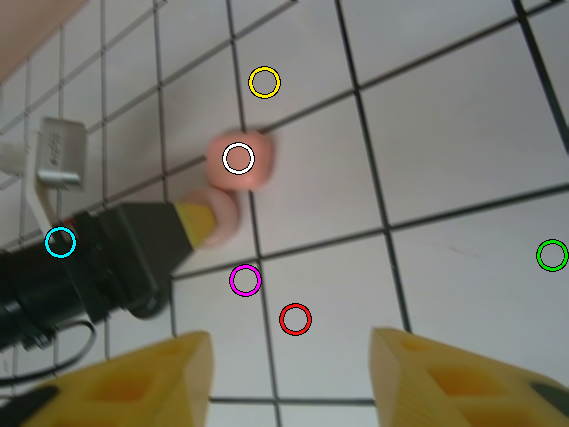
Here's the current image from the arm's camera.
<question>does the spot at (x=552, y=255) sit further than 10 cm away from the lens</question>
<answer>Yep</answer>
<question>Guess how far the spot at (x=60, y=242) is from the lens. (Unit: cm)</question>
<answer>20.0</answer>
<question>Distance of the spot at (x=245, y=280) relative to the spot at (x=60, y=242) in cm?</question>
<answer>12.8</answer>
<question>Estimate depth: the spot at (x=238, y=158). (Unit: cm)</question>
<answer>27.3</answer>
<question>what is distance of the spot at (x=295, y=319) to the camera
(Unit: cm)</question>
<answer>25.1</answer>
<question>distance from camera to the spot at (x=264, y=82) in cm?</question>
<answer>29.8</answer>
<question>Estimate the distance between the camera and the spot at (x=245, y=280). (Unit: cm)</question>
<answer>27.9</answer>
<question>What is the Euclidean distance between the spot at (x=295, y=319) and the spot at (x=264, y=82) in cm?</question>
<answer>18.9</answer>
